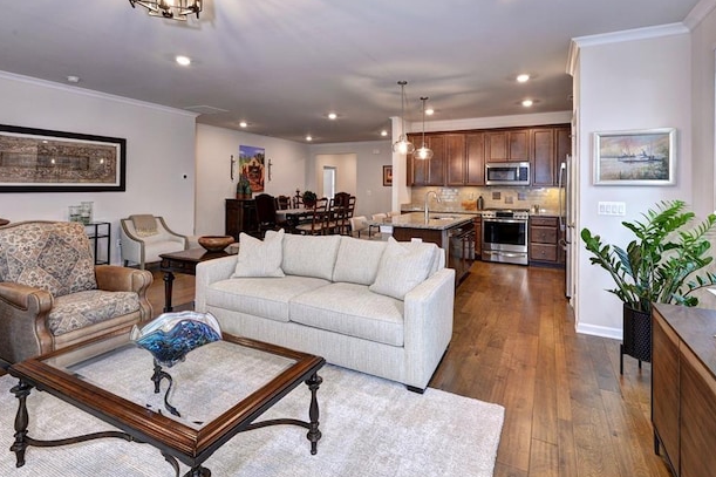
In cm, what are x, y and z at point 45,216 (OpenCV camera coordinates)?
(-397, -28, 504)

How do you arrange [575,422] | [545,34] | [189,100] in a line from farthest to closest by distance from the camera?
[189,100], [545,34], [575,422]

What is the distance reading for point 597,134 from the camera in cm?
338

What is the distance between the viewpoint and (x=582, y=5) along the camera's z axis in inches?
110

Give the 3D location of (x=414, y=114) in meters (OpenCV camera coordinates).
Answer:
(0.95, -2.10, 6.69)

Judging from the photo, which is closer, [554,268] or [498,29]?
[498,29]

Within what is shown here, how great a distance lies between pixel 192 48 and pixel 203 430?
356 cm

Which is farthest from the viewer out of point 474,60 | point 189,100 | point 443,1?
point 189,100

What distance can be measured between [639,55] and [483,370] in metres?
2.87

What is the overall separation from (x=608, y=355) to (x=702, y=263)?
945 millimetres

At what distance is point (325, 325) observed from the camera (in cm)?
266

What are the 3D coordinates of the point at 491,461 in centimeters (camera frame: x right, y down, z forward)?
(61, 101, 181)

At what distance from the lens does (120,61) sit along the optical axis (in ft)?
13.4

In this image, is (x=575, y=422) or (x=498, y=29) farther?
(x=498, y=29)

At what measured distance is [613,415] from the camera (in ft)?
7.20

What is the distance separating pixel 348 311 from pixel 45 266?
7.36 feet

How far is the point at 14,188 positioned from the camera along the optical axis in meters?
4.70

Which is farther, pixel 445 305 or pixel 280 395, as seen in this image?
pixel 445 305

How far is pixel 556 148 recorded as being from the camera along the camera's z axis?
21.3ft

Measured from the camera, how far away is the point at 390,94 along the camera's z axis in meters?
5.37

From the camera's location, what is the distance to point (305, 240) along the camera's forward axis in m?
3.49

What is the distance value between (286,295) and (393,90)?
135 inches

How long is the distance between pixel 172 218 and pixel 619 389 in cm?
643
